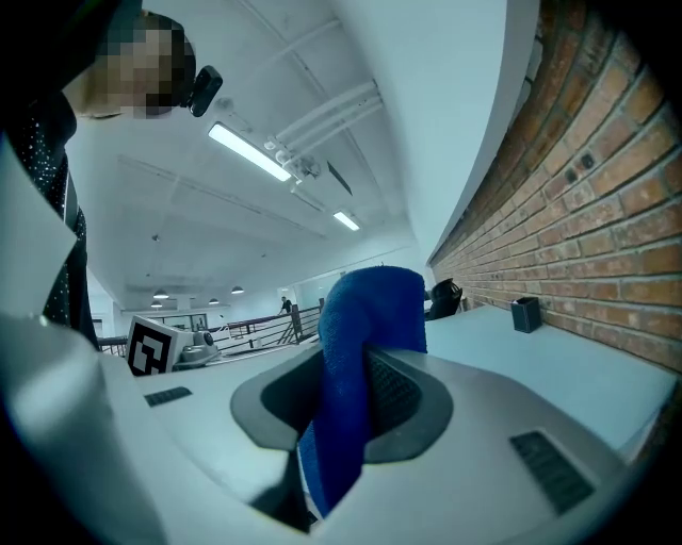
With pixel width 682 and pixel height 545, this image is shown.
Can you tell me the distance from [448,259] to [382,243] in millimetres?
3202

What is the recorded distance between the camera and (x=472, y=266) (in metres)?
1.168

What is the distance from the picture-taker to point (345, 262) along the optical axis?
5490 millimetres

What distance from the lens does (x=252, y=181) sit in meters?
2.534

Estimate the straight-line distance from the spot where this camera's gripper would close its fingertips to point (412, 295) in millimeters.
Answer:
66

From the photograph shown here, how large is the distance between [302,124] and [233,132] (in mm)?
780

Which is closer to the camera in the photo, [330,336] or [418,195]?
[330,336]

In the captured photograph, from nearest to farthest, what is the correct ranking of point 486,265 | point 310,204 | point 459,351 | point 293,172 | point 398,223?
point 459,351 < point 486,265 < point 293,172 < point 310,204 < point 398,223

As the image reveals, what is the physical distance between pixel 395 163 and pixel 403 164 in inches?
30.53

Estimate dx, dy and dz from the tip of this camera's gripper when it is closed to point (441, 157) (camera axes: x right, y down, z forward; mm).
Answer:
(548, -661, 599)

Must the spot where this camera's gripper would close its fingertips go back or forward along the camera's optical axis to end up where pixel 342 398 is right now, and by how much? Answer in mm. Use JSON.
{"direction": "back", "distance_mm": 28}

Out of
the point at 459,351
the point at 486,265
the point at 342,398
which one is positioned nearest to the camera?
the point at 342,398

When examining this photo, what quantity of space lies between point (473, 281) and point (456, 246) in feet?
1.389

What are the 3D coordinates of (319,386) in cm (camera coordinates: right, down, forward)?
(-1.5, 7.5, 8.6)

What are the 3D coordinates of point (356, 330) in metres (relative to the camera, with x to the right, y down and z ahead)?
(0.008, 0.039, 0.095)

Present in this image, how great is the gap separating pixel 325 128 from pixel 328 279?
4718 mm

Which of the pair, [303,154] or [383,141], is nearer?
[303,154]

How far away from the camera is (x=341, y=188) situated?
259.7 cm

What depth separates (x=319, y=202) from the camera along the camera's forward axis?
9.364ft

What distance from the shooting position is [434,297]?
1209mm

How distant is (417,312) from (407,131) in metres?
1.545

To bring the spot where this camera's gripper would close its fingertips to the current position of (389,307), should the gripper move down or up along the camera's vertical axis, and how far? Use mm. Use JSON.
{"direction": "up", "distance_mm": 25}

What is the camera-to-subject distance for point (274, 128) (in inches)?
64.06

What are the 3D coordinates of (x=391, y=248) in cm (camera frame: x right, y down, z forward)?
(153.1, -58.6, 500.5)

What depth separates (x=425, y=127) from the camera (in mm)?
690

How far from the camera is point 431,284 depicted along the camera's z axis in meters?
4.467

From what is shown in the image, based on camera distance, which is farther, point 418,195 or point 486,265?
point 418,195
